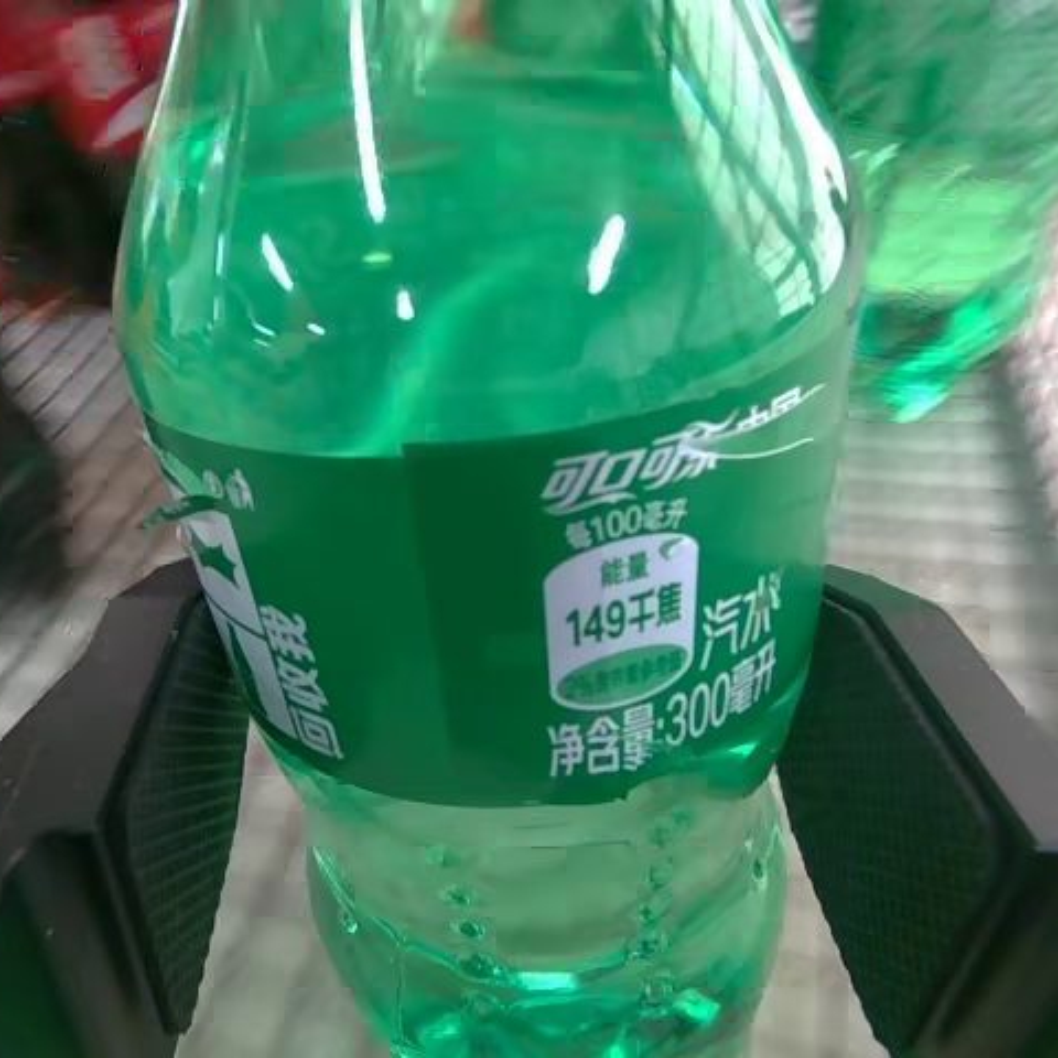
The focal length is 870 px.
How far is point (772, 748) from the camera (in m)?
0.08
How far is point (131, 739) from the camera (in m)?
0.06
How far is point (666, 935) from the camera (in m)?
0.09
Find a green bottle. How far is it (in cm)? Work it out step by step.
Position in the image: (481, 655)
Opposite edges: (184, 529), (823, 529)
Apparent size = 823 - 184 = 639 px
True size ≈ 4.8 cm
Depth = focal length × true size / apparent size = 870 × 4.8 / 639 = 6.5 cm
